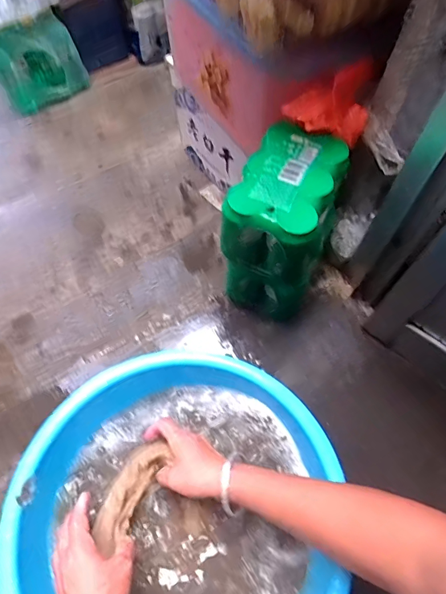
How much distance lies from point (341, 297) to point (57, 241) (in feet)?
2.06

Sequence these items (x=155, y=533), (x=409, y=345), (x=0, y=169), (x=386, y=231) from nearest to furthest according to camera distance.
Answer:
(x=155, y=533) → (x=386, y=231) → (x=409, y=345) → (x=0, y=169)

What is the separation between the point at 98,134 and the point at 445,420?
3.635 ft

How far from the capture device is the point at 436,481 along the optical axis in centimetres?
63.1

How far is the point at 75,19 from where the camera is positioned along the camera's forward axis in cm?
122.4

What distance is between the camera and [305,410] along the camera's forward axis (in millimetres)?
514

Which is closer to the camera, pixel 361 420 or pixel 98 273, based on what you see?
pixel 361 420

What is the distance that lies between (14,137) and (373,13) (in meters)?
1.06

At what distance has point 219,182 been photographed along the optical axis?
0.97 m

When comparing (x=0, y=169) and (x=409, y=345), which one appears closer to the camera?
(x=409, y=345)

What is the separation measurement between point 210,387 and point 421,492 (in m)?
0.36

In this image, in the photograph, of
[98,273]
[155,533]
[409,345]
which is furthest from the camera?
[98,273]

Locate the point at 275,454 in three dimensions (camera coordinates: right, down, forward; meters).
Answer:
(0.069, 0.206, 0.535)

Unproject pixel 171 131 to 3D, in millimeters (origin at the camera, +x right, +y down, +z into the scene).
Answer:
(-143, -459, 1136)

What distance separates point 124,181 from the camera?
1036 mm

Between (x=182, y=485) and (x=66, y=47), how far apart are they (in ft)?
4.05

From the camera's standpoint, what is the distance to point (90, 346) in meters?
0.67

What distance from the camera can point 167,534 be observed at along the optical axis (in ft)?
1.64

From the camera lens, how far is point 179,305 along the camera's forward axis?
71.1 cm

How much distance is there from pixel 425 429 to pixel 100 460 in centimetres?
49.7

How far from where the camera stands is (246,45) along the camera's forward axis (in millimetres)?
532

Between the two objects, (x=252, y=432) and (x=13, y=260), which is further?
(x=13, y=260)

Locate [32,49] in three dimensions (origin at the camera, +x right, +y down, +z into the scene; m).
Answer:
(-0.521, -0.675, 1.117)
